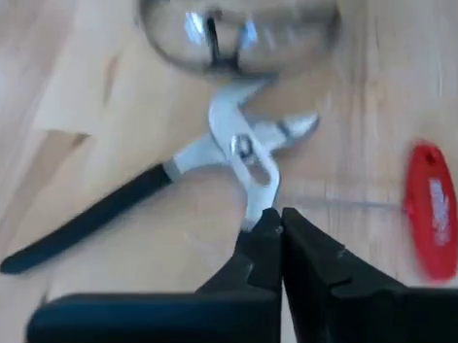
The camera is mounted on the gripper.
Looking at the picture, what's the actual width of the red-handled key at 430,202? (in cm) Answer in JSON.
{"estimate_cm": 2.6}

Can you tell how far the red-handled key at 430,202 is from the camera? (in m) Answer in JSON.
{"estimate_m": 0.166}

